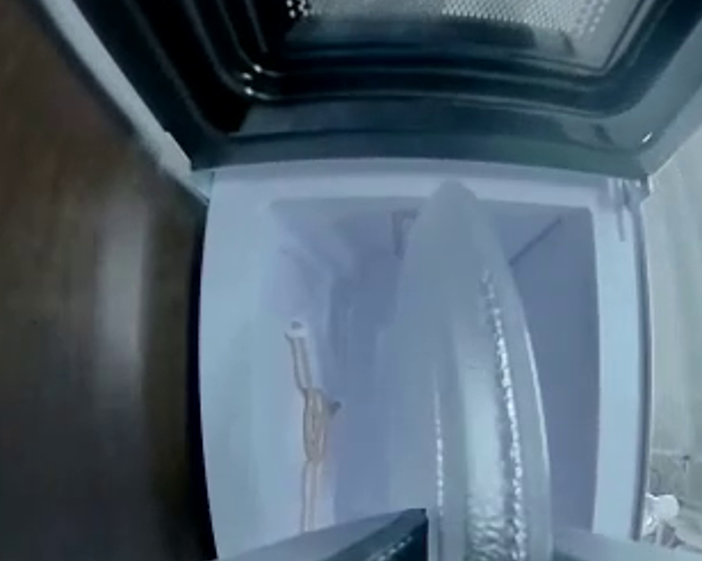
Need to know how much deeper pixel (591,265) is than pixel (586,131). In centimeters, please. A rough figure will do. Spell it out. two centimetres
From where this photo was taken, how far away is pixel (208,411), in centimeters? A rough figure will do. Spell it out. seventeen centimetres
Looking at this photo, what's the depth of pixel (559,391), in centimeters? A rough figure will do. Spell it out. sixteen centimetres
